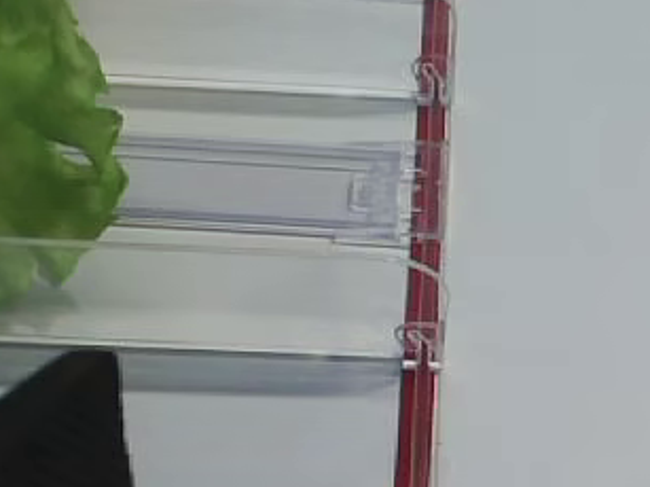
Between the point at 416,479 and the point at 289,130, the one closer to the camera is the point at 416,479.
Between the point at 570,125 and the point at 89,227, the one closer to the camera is the point at 89,227.
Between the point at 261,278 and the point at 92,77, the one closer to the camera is the point at 92,77.
